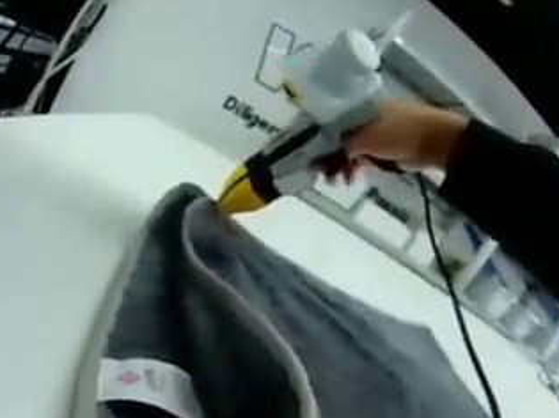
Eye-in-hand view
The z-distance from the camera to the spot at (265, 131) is 273.8cm.
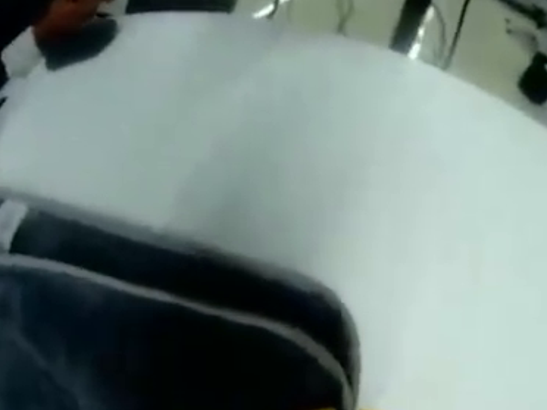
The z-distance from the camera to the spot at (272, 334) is 11.6cm.
